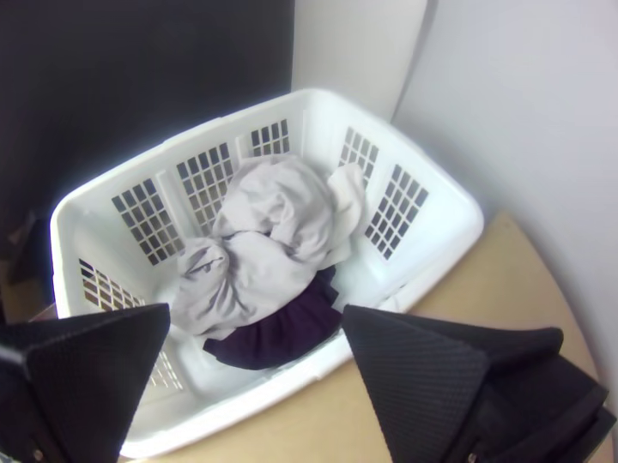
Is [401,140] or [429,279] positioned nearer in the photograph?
[429,279]

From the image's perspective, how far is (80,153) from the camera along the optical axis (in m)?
0.720

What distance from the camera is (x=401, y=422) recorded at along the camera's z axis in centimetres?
7.0

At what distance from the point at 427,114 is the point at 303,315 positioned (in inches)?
24.72

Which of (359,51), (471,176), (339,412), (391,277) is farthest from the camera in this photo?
(359,51)

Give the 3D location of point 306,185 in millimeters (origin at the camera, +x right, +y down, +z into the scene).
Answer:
(-3, -82, 529)

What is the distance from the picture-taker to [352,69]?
881mm

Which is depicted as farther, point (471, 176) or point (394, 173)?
point (471, 176)

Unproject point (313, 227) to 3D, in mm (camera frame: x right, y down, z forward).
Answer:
(8, -7, 505)

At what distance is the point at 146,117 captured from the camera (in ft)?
2.697

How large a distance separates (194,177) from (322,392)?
42.0cm

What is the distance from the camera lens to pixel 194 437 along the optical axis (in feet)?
0.683

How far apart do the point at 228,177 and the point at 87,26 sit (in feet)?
2.007

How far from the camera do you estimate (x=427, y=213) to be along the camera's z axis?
1.504 feet

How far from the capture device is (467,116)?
0.622 metres

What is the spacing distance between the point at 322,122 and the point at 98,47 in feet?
2.167

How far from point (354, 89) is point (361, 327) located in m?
0.981

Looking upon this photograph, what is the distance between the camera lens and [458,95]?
2.016 ft

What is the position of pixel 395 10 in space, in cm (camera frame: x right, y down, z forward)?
(26.7, -59.1, 61.7)

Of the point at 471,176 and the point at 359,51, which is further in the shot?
the point at 359,51

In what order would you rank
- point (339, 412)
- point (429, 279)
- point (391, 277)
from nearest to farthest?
1. point (339, 412)
2. point (429, 279)
3. point (391, 277)

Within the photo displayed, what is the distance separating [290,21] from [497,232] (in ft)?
3.292

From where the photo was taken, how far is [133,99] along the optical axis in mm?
749
